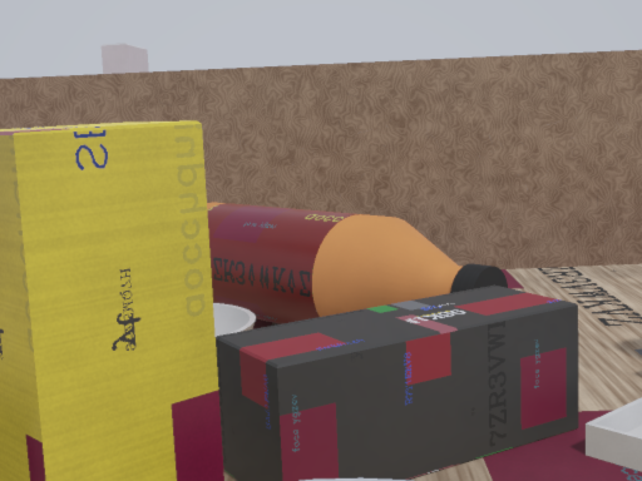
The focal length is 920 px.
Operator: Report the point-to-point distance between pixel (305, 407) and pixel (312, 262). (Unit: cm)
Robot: 19.6 centimeters
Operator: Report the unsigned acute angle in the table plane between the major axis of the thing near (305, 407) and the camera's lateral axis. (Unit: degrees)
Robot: 31°
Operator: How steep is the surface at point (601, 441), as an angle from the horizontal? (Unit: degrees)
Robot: 90°
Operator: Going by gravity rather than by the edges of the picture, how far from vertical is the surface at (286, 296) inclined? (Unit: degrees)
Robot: 13°
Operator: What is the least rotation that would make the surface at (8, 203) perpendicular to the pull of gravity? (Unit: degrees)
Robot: 90°
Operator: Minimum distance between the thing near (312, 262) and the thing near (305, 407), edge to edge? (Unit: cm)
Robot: 3.9 centimeters
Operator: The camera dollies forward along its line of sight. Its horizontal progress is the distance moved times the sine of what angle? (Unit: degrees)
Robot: 81°
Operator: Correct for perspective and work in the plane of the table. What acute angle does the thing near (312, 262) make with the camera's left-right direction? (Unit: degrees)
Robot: 46°
